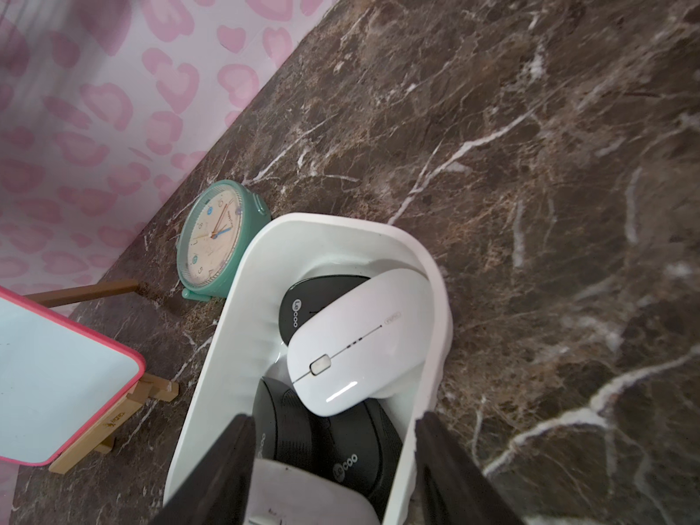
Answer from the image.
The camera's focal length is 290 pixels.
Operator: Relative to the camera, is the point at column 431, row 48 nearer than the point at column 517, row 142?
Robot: Nope.
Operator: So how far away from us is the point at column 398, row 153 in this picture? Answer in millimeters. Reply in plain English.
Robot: Looks like 263 millimeters.
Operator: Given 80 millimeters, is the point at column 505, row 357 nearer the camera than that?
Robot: Nope.
